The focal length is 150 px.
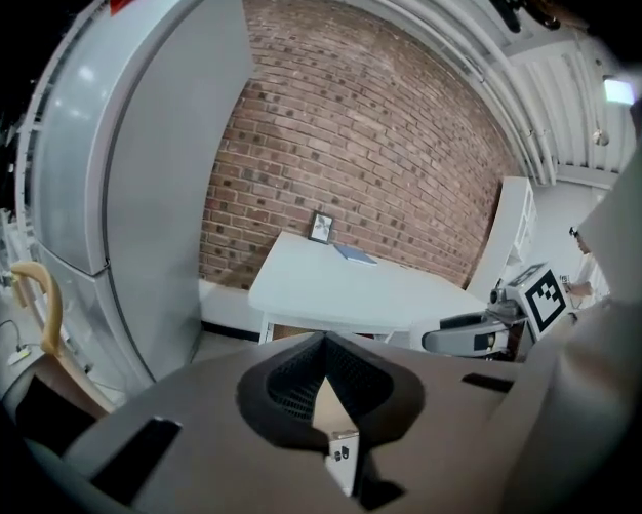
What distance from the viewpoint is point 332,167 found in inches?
27.80

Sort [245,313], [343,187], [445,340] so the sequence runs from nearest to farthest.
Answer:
[445,340] → [343,187] → [245,313]

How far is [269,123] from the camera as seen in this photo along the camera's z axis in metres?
0.583

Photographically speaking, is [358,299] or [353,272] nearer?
[358,299]

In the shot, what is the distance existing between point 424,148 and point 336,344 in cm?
115.4

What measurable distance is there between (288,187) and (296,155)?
15.9cm

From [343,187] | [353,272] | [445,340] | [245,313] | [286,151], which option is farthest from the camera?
[245,313]

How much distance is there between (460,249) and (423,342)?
4.587 feet

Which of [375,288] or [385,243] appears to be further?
[385,243]

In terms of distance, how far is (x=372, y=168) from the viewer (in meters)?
0.738

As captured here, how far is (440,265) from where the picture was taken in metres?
1.054

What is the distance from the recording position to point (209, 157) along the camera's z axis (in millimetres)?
497

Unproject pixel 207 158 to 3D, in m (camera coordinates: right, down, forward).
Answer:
(-0.457, -0.399, 0.485)

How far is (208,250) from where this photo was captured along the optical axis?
72.4 cm

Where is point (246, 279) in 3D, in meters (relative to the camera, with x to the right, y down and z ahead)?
(-0.415, 0.125, 0.815)

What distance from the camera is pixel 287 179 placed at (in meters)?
0.689

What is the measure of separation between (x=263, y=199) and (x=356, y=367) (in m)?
0.773

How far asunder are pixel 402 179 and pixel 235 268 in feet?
3.496

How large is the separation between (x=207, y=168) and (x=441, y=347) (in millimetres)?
871

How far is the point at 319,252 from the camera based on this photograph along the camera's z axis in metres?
0.582

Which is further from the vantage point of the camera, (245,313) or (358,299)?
(245,313)

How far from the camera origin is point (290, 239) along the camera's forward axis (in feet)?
2.130

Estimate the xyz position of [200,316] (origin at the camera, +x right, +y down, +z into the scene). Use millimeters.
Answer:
(-734, 360, 773)
